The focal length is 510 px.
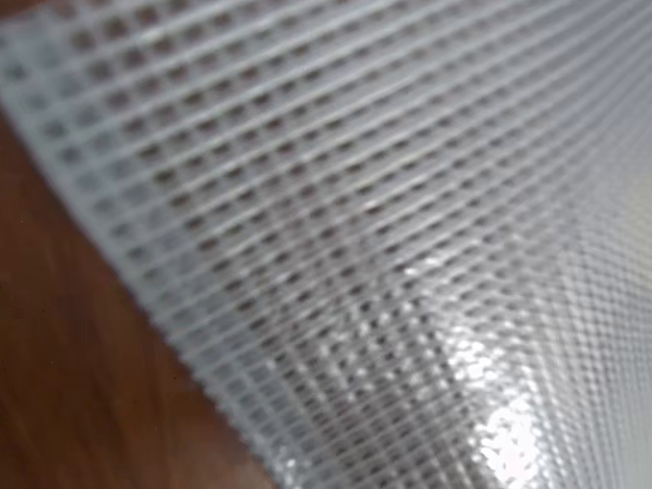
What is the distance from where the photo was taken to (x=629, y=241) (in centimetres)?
9.9

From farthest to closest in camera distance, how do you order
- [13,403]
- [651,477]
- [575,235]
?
[651,477] > [575,235] > [13,403]

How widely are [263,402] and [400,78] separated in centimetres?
4.7

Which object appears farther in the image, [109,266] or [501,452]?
[501,452]

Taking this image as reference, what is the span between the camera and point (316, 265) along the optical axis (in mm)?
76

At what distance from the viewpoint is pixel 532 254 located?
87 mm

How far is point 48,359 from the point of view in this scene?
0.07m

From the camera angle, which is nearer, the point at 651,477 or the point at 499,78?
the point at 499,78

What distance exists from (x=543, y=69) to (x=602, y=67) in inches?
0.62

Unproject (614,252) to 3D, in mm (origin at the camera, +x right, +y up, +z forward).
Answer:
(61, -1, 97)

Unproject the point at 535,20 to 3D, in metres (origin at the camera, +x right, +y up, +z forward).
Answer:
(0.034, 0.034, 0.081)

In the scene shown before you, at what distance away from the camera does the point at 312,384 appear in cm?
7.9

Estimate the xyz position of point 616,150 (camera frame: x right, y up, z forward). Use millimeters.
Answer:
(57, 18, 93)

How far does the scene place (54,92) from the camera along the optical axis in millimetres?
67

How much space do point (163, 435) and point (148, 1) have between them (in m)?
0.05

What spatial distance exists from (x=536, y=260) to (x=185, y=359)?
5.9 centimetres

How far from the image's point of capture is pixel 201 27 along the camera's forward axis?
69 millimetres

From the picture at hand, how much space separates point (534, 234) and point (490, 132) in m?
0.02

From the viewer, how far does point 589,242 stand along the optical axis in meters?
0.09

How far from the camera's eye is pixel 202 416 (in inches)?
2.95

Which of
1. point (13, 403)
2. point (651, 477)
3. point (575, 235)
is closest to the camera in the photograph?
point (13, 403)
